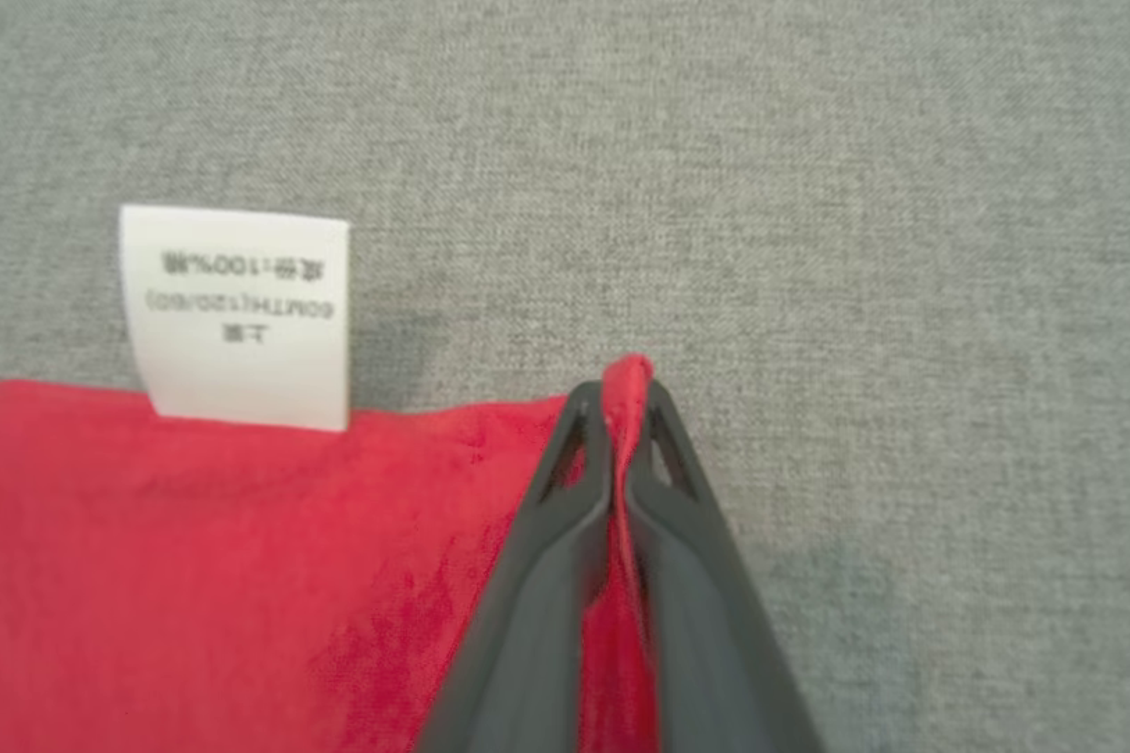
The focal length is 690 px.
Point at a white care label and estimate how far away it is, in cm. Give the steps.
Location: (234, 314)
Endpoints: (124, 309), (349, 325)
Size in pixels = √((349 − 124)² + (325 − 309)²) = 226 px
Physical size ≈ 2.8 cm
Distance from the camera = focal length × physical size / size in pixels = 690 × 2.8 / 226 = 8.5 cm
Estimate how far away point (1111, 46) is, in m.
0.13
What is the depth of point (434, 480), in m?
0.10
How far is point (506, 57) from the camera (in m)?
0.14
